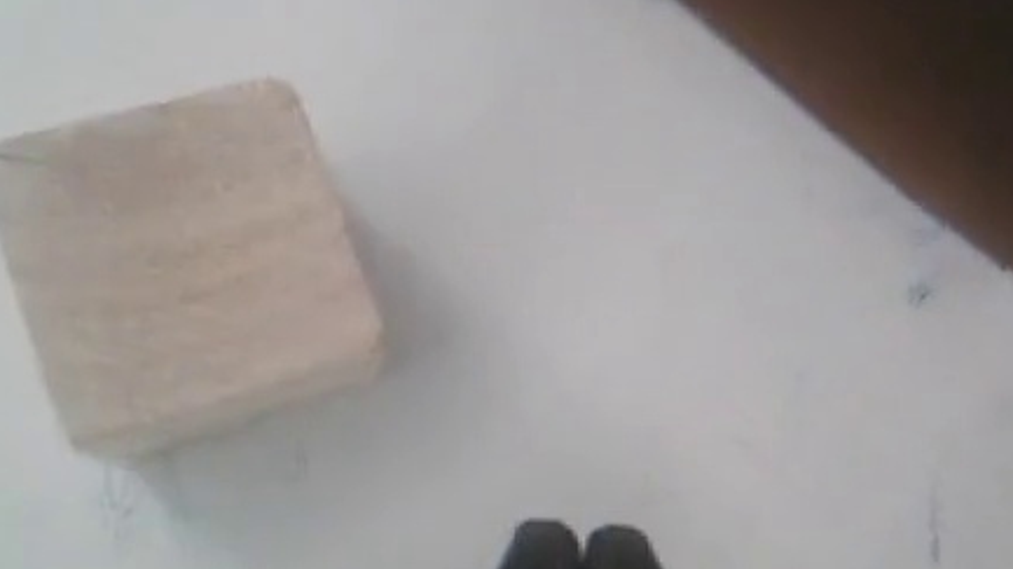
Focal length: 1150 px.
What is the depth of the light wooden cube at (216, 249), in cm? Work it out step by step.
True span ≈ 6.0 cm
Edges: (23, 314), (340, 208)
Span in pixels = √((340 - 23)² + (314 - 208)²) = 334 px
Distance from the camera = focal length × true span / span in pixels = 1150 × 6.0 / 334 = 20.7 cm
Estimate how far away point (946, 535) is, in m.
0.307
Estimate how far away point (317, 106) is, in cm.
28.9
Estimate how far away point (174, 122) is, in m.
0.220
